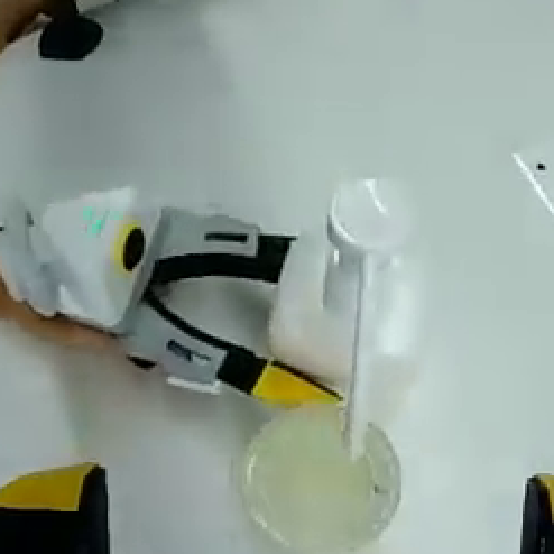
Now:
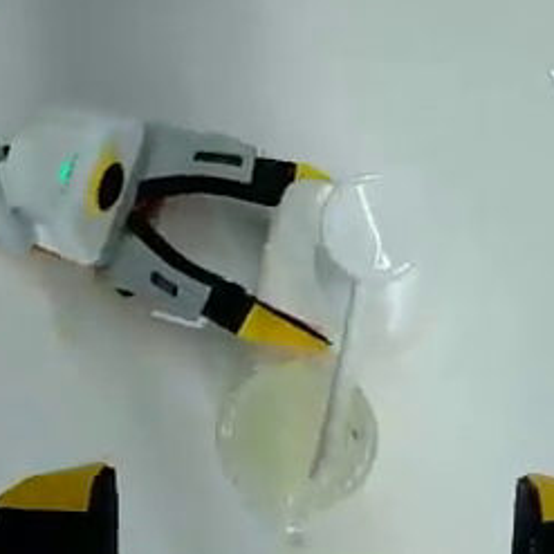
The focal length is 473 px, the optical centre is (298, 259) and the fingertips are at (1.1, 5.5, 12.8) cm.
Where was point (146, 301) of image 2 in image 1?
[163, 370]
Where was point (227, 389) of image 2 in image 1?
[243, 450]
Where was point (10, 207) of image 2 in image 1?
[40, 264]
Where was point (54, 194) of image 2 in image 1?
[85, 246]
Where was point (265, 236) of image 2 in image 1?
[268, 315]
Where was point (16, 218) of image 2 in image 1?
[45, 275]
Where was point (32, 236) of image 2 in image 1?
[56, 299]
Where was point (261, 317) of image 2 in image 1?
[273, 375]
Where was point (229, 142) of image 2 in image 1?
[234, 223]
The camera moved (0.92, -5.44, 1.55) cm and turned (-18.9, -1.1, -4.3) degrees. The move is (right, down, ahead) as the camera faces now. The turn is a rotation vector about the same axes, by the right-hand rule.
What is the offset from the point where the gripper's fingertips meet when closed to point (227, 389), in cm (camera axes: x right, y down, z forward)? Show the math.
In image 1: (243, 450)
Lens distortion: too large to triangulate
Depth by eye ≈ 29.1 cm
Right of the camera ≈ -4.5 cm
Down from the camera ≈ 8.2 cm
Offset = (right, down, depth) - fingertips = (-4.5, 8.2, 29.1) - (1.1, 5.5, 12.8) = (-5.6, 2.7, 16.3) cm
Between the fingers? no
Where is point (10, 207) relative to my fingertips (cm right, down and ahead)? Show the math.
In image 1: (40, 264)
Lens distortion: large, but it has little effect on this depth
Corrected for the turn = (40, 264) rotated by (18.9, 1.1, 4.3) degrees = (43, 83)
Parallax in y = 83 - 207 = -124 px
Pixels from centre = 83 - 259 = -176 px
Depth = (focal length * move down - pixels from centre * move ahead) / parallax = (473 * (-5.44) - (-176) * 1.55) / (-124) = (-2573.12 - (-272.8)) / (-124) = -2300.32 / (-124) = 18.6 cm
Right of the camera ≈ -13.2 cm
Down from the camera ≈ -2.4 cm
Offset = (right, down, depth) - fingertips = (-13.2, -2.4, 18.6) - (1.1, 5.5, 12.8) = (-14.3, -7.9, 5.8) cm
Between the fingers? no
